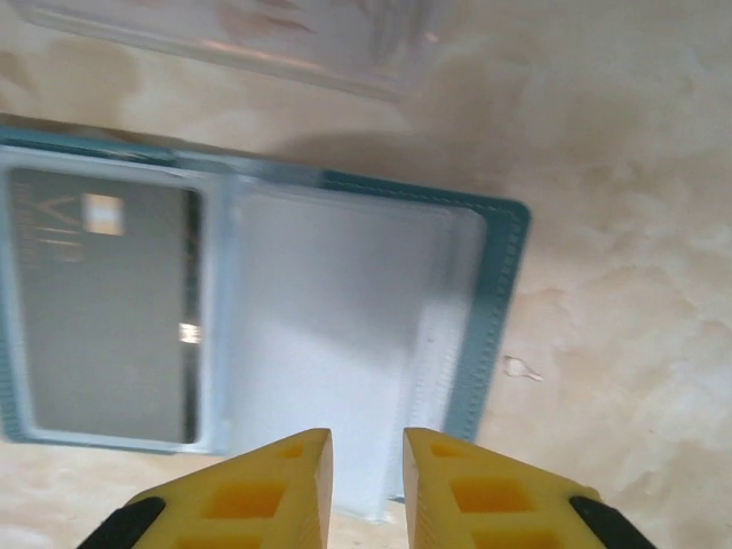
In the wrist cam view, is the card holder at (201, 303) up or down from where the gripper points, and by how much? Give it in inches.

0.3 inches up.

What's the sideways correction so the jaws line up with the card holder at (201, 303)? Give it in inches.

For the card holder at (201, 303): 1.9 inches left.

What distance is the card holder at (201, 303) from the camera at? Give it in inches.

Maybe 5.2 inches.

